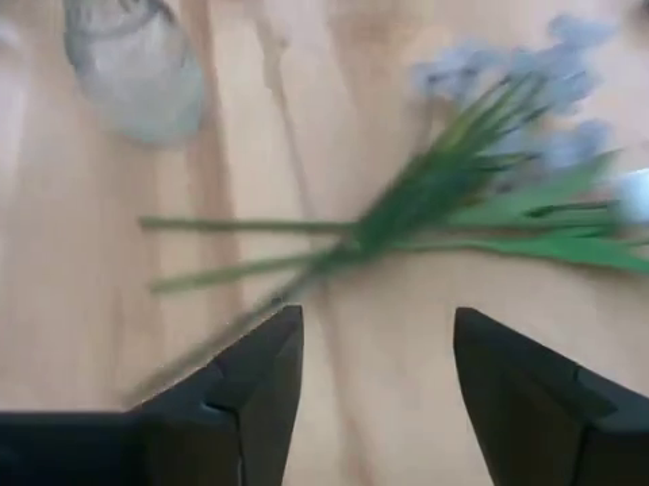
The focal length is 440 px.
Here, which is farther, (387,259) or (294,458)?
(387,259)

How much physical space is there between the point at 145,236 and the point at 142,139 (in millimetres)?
73

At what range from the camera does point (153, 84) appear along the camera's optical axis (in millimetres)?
256

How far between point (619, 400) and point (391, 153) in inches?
9.54

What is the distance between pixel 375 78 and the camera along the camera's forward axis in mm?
323

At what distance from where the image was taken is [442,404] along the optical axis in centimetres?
21.3

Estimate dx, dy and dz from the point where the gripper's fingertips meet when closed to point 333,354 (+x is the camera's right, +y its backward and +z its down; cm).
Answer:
(-0.9, -11.8, 3.9)

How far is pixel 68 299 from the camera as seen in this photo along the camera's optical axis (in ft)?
0.81

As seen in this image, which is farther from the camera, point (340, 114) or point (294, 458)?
point (340, 114)

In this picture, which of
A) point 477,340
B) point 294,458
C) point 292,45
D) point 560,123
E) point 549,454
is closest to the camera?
point 549,454

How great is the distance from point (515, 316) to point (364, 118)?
165mm

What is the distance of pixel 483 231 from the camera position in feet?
0.84

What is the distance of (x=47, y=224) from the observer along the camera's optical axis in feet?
0.89

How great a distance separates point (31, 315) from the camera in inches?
9.56

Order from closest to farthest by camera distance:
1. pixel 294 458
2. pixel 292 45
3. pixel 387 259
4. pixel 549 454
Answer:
pixel 549 454
pixel 294 458
pixel 387 259
pixel 292 45

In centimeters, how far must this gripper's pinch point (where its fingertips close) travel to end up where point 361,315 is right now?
12.9

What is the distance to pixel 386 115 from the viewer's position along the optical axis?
12.00 inches

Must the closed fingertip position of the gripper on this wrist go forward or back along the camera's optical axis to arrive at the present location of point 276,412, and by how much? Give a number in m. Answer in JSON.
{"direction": "back", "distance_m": 0.031}

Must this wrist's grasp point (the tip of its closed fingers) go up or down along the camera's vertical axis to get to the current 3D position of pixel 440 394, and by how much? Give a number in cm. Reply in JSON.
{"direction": "down", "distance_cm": 5.7}

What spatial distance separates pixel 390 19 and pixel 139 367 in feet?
1.04

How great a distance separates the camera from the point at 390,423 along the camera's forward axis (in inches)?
8.25

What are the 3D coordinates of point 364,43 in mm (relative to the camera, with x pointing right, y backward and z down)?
(32, -342, -156)

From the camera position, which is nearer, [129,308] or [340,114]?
[129,308]

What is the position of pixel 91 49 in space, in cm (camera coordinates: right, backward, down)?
(-12.5, -23.8, -10.4)

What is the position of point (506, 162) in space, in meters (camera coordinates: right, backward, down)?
(0.106, -0.251, -0.047)

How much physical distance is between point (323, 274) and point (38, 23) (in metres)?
0.33

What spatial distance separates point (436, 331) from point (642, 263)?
11.6cm
